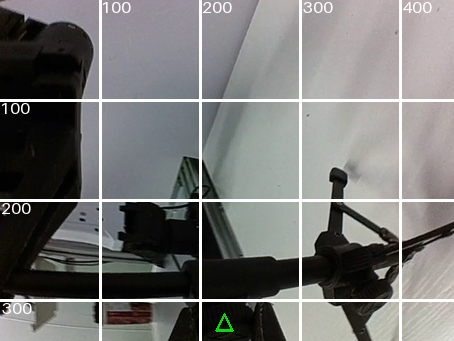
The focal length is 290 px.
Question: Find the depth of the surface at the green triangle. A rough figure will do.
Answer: ~9 centimeters

